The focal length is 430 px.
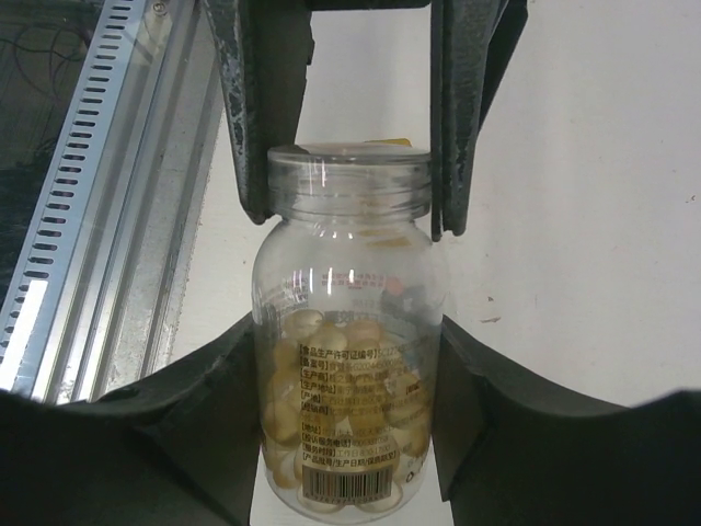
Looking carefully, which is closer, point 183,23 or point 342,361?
point 342,361

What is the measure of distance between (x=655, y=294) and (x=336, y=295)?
347 mm

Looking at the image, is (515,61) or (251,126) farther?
(515,61)

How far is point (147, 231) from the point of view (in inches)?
13.00

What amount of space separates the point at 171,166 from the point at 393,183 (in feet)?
1.01

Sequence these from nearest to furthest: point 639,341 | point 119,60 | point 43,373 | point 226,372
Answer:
point 226,372
point 43,373
point 639,341
point 119,60

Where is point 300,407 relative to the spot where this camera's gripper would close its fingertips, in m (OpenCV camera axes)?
(-0.011, 0.016, -0.048)

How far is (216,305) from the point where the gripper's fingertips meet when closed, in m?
0.19

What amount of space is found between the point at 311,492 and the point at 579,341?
0.28m

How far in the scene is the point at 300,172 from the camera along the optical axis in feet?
0.29

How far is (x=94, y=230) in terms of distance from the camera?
0.33m

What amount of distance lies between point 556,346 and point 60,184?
0.41 metres

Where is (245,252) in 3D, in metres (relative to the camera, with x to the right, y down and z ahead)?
(-0.081, -0.010, 0.327)

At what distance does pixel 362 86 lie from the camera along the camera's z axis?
37.3cm

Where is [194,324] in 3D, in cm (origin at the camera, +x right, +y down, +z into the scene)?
(-11.5, 4.3, 31.0)

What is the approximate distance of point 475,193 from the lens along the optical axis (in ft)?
1.15

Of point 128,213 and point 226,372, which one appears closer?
point 226,372

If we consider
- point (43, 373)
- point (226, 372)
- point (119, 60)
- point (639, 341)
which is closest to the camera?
point (226, 372)

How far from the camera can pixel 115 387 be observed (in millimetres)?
298

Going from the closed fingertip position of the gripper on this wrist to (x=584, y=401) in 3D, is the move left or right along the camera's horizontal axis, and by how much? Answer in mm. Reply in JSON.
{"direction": "right", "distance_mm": 41}

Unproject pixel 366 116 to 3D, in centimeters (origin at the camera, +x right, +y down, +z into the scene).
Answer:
(1.2, -12.8, 36.5)

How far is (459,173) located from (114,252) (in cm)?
30.6

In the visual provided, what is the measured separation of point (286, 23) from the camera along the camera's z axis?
0.367 feet

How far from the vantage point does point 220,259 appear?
1.063ft

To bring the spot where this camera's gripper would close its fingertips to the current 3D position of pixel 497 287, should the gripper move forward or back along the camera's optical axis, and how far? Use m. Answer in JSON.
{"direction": "forward", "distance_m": 0.181}

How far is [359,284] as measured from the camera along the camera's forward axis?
0.09 m

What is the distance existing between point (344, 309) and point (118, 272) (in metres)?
0.29
